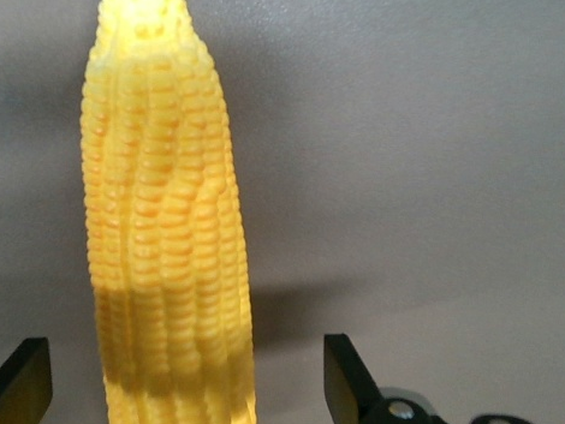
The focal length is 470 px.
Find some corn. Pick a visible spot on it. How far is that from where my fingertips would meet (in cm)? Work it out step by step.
Where the fingertips would meet: pixel (188, 341), depth ≈ 16.4 cm
Corn: pixel (166, 243), depth ≈ 12.1 cm
Forward = object depth − fingertip depth = 12.1 − 16.4 = -4.3 cm
Right of the fingertips ≈ -0.3 cm
Down from the fingertips ≈ -4.1 cm
Distance = √(forward² + right² + down²) = √((-4.3)² + (-0.3)² + (-4.1)²) = 5.9 cm
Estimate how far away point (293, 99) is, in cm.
15.3
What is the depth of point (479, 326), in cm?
18.1
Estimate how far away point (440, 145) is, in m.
0.159
